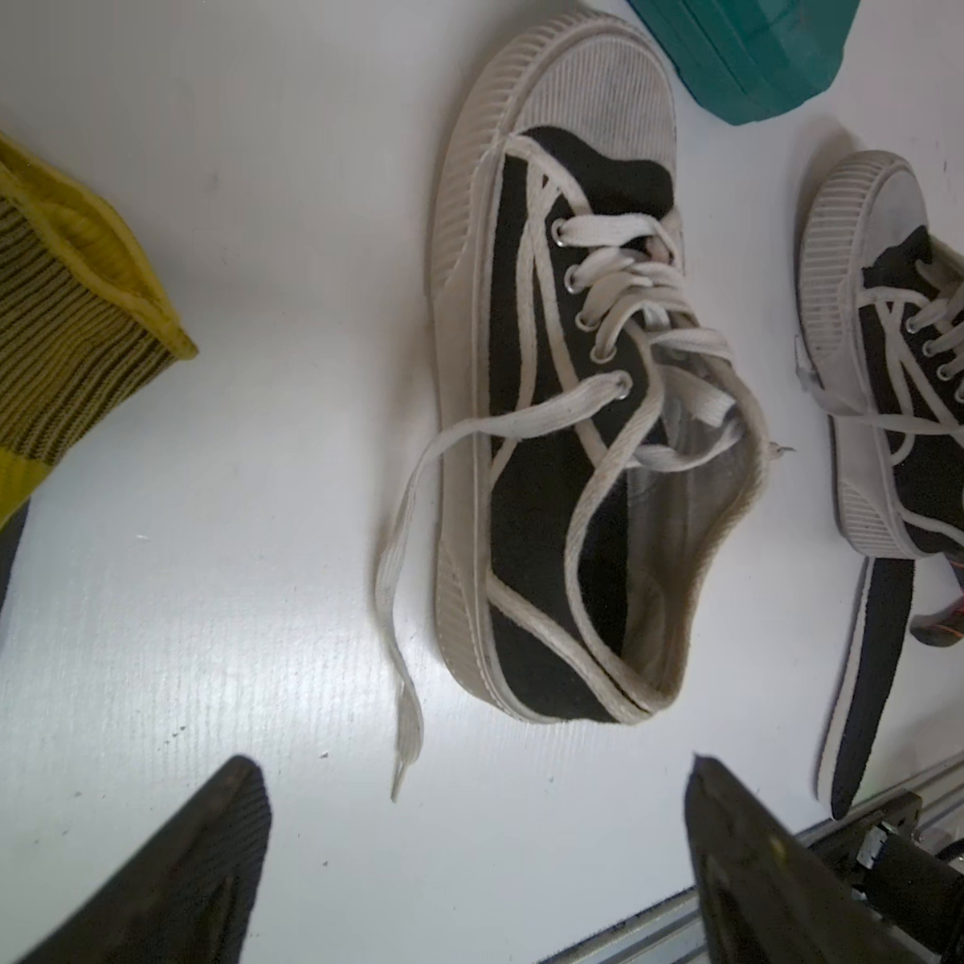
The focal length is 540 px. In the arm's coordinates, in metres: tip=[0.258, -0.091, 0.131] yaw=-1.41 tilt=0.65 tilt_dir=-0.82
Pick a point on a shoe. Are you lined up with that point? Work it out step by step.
Shoe: pixel (598, 443)
Spot straight below the gripper: (300, 596)
Gap right in the picture ≈ 0.068 m
Gap up in the picture ≈ 0.053 m
Picture right, in the arm's axes = (cos(yaw), sin(yaw)) = (cos(-1.41), sin(-1.41)) = (0.160, -0.987)
Picture up, in the arm's axes = (-sin(yaw), cos(yaw)) = (0.987, 0.160)
Move = gap right × picture right + gap up × picture up = 0.068 × (0.160, -0.987) + 0.053 × (0.987, 0.160) = (0.063, -0.059) m
New position = tip + move = (0.258, -0.091) + (0.063, -0.059) = (0.321, -0.150) m
Distance to move = √(0.063² + (-0.059)²) = 0.086 m
Lined up (within 0.02 m)? 0.086 ≥ 0.02, so no
